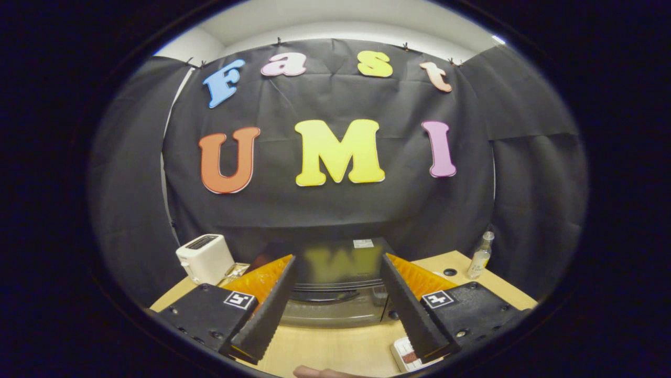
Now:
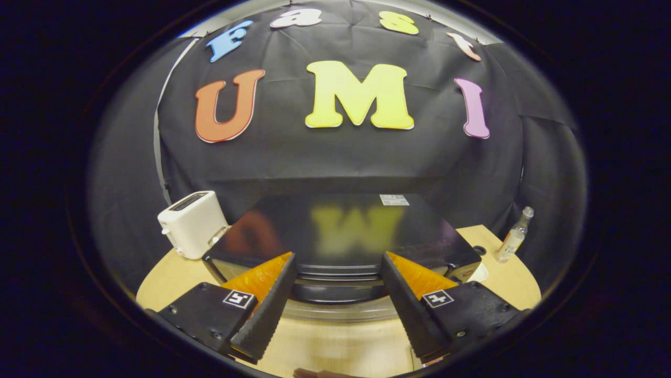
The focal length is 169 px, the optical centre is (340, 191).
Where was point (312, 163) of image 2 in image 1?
[303, 214]
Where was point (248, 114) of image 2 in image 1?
[248, 172]
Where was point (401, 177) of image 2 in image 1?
[376, 222]
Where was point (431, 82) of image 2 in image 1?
[400, 131]
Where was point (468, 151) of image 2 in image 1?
[436, 190]
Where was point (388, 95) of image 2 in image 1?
[362, 152]
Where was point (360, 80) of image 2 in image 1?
[339, 139]
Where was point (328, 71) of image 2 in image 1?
[312, 132]
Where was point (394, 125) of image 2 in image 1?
[368, 179]
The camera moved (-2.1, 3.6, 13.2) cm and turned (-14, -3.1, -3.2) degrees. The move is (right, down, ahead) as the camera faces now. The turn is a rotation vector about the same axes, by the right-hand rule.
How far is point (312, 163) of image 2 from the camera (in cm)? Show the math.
Match in image 1: (303, 214)
Lens distortion: small
Without the rotation = (303, 214) rotated by (14, 3.1, 3.2) degrees = (313, 171)
Parallax in y = 171 - 163 = 8 px, too small to triangulate
Estimated depth ≈ 49.4 cm
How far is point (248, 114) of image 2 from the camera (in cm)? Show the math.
Match in image 1: (248, 172)
Lens distortion: too large to triangulate
Estimated depth ≈ 43.2 cm
